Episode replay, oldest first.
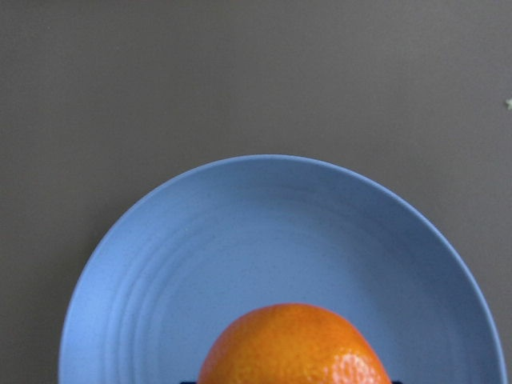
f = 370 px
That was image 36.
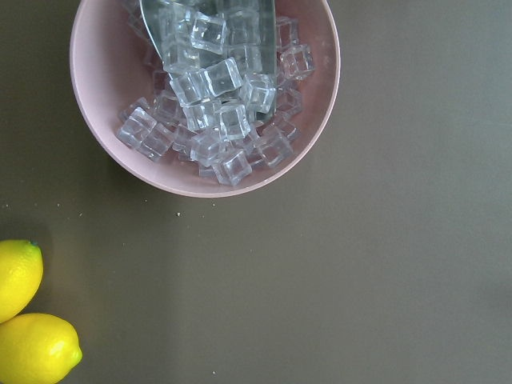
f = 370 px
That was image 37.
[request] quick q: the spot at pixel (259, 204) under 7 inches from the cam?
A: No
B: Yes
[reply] A: No
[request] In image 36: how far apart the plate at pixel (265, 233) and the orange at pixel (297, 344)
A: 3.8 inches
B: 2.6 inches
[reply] A: 3.8 inches
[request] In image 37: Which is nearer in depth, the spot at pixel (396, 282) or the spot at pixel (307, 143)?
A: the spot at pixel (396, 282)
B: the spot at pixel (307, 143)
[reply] B: the spot at pixel (307, 143)
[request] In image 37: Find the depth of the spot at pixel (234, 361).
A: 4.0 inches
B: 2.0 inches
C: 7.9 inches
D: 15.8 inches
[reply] D: 15.8 inches
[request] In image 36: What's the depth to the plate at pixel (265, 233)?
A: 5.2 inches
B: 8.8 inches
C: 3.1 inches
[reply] B: 8.8 inches
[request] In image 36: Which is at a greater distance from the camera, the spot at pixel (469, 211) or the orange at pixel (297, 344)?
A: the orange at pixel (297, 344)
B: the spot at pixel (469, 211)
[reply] B: the spot at pixel (469, 211)
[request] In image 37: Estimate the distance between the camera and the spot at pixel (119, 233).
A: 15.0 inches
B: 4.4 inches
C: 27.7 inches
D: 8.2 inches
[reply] A: 15.0 inches
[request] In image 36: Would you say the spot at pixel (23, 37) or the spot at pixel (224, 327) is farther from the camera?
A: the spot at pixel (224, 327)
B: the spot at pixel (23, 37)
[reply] B: the spot at pixel (23, 37)
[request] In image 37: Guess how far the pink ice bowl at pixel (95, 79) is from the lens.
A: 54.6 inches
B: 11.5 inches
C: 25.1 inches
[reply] B: 11.5 inches
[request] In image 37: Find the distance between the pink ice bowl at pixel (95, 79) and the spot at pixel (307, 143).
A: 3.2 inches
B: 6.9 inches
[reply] B: 6.9 inches
